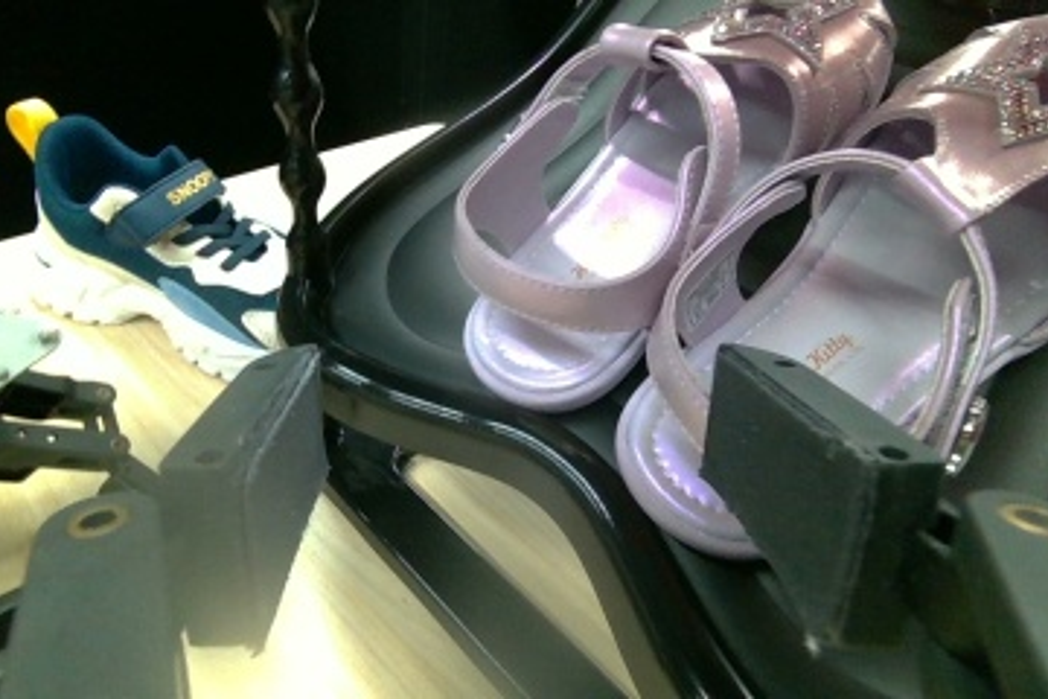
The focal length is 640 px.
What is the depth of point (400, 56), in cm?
155.8
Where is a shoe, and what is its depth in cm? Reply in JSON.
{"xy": [149, 249], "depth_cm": 32.4}
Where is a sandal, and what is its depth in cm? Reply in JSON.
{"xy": [685, 164], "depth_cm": 14.8}
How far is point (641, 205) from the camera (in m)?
0.20
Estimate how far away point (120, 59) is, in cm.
115.2
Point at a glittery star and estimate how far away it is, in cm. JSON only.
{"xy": [1002, 80], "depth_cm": 15.7}
